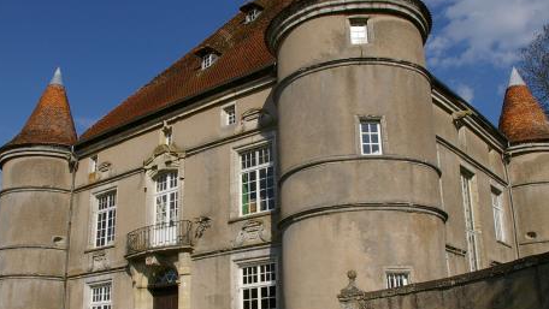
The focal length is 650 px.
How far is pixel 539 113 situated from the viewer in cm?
2422

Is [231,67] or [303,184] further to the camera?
[231,67]

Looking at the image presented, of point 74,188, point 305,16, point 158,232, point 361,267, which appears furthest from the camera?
point 74,188

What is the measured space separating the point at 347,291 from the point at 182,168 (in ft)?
32.2

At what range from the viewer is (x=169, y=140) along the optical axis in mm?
20175

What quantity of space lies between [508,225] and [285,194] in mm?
10639

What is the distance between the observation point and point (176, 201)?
19.2m

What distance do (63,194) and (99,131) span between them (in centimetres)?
260

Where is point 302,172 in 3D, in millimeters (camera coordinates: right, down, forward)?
(627, 402, 14478)

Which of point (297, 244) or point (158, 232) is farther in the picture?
point (158, 232)

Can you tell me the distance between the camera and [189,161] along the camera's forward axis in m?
19.2

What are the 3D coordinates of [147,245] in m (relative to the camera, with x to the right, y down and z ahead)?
(-3.70, 2.66, 18.82)

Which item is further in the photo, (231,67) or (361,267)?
(231,67)

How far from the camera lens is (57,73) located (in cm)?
2607

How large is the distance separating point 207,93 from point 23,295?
30.7 ft

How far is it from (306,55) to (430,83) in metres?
3.22

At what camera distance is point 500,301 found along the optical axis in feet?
25.6

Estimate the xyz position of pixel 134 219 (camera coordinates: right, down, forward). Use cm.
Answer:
(-437, 202, 2014)

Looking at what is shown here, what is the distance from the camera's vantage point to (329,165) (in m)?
14.1

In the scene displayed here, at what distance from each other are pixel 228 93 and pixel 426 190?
6.74 metres

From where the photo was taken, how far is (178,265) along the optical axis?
17.9 m

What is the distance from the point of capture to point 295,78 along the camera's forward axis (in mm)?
15383

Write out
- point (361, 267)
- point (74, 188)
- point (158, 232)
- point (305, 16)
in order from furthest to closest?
point (74, 188), point (158, 232), point (305, 16), point (361, 267)
